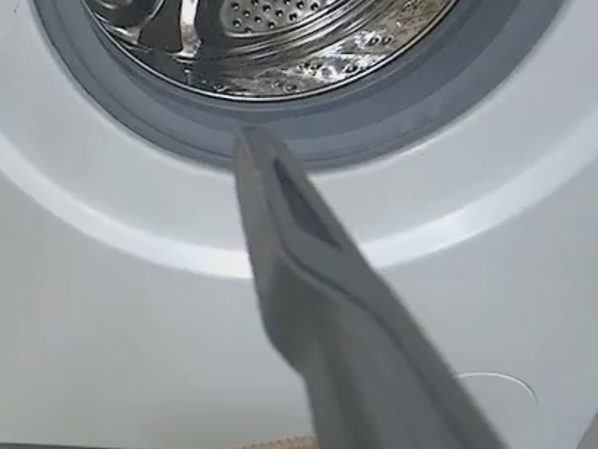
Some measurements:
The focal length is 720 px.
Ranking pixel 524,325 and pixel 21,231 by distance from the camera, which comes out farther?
pixel 524,325
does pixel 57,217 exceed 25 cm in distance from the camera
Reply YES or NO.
YES
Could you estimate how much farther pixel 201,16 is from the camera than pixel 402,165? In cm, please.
28.1 cm
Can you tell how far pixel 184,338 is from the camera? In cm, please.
56.6 cm
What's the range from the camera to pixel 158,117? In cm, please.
47.0 cm
